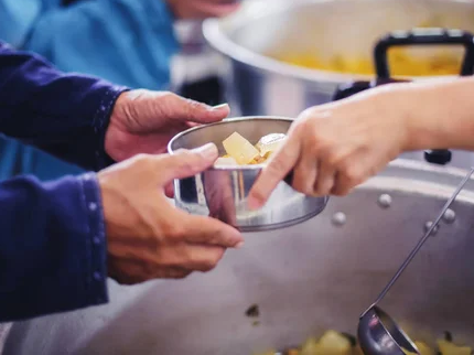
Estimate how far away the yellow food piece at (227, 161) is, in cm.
61.2
